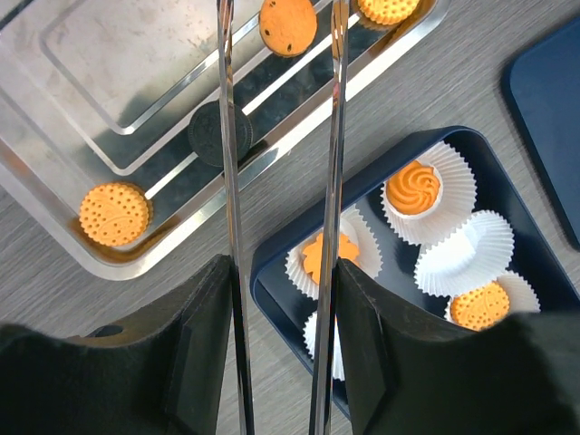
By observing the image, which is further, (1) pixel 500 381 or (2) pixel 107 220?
(2) pixel 107 220

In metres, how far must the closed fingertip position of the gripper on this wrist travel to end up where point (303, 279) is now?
0.124

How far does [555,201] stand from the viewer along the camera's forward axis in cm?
29.1

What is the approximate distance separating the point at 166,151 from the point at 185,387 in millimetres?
219

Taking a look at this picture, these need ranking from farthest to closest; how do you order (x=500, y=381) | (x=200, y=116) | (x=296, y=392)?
(x=296, y=392) → (x=200, y=116) → (x=500, y=381)

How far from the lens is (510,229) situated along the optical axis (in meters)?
0.267

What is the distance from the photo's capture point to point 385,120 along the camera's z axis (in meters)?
0.275

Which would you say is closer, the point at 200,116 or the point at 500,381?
the point at 500,381

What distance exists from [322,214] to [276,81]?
0.348ft

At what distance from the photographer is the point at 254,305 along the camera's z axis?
292mm

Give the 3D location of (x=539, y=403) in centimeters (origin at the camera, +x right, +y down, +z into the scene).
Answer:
(2.4, 1.8, 3.4)

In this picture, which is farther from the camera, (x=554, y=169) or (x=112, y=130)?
(x=554, y=169)

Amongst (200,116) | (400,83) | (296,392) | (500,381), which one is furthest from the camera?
(296,392)

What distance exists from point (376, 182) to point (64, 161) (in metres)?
0.226

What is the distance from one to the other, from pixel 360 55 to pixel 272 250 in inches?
6.25

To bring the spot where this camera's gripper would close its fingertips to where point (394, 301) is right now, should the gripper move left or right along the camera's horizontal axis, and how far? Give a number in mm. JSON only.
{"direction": "right", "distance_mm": 31}

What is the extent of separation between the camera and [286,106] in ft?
0.876

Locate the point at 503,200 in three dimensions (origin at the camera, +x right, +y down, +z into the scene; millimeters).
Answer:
(150, -13, 249)

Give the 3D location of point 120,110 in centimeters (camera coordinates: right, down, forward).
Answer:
(-12.5, -8.0, 25.9)

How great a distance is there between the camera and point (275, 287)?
0.942ft

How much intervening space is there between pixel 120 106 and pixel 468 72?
0.869ft

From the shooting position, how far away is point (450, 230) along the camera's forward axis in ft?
0.852

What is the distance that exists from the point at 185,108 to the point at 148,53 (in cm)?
4.5

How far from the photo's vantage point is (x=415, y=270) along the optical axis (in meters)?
0.267

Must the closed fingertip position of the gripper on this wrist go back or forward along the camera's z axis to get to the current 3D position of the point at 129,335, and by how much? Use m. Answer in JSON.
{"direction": "back", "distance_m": 0.082}

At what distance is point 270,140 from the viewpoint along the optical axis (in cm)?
26.9

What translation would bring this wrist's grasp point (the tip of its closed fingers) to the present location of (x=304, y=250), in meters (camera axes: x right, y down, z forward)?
(0.013, 0.005, 0.120)
